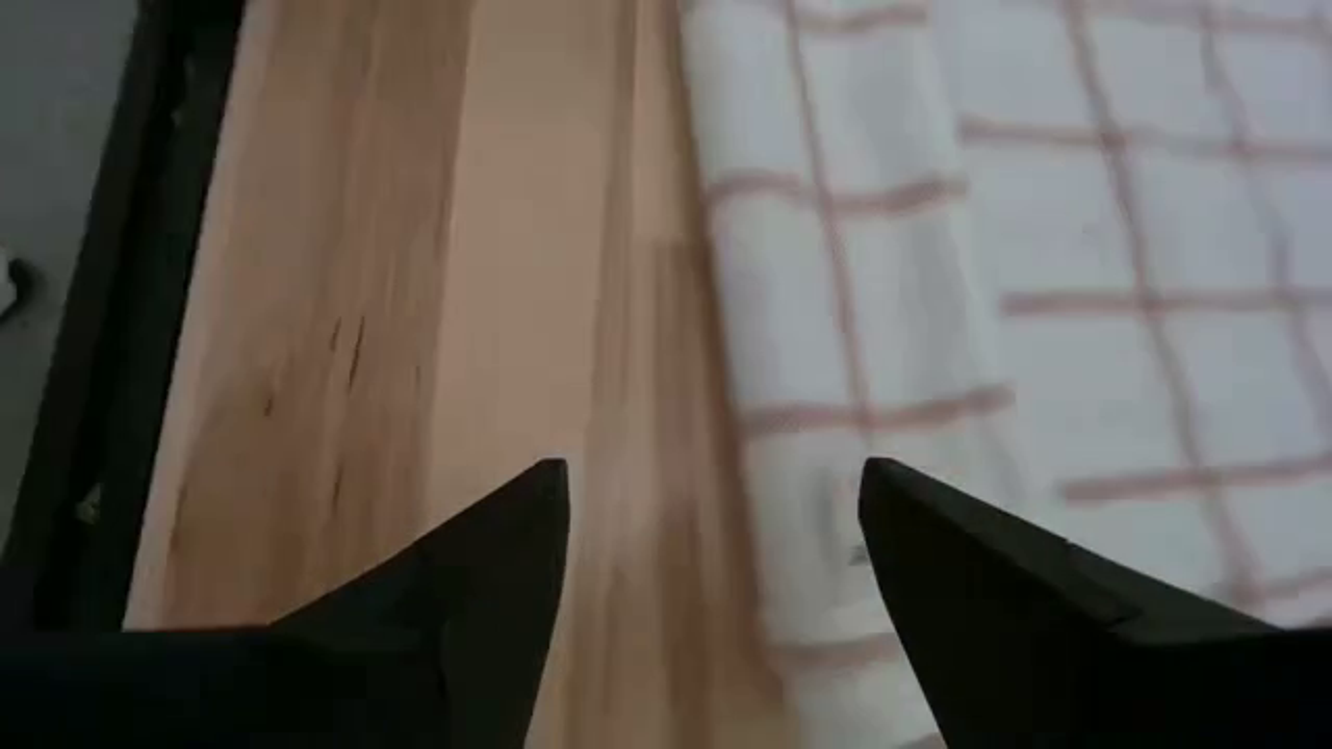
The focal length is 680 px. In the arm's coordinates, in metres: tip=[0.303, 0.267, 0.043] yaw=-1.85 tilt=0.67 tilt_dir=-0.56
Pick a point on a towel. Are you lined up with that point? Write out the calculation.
Towel: at (1000, 271)
Where the gripper would land if lowered straight down: (665, 514)
Offset right in the image ≈ 0.098 m
Offset up in the image ≈ 0.071 m
Image right, in the arm's axes = (cos(yaw), sin(yaw)) = (cos(-1.85), sin(-1.85)) = (-0.276, -0.961)
Image up, in the arm's axes = (-sin(yaw), cos(yaw)) = (0.961, -0.276)
Move = offset right × image right + offset up × image up = 0.098 × (-0.276, -0.961) + 0.071 × (0.961, -0.276) = (0.041, -0.114) m
Goal = tip + move = (0.303, 0.267) + (0.041, -0.114) = (0.344, 0.153) m
Distance to move = √(0.041² + (-0.114)²) = 0.121 m
Lined up (within 0.02 m)? 0.121 ≥ 0.02, so no
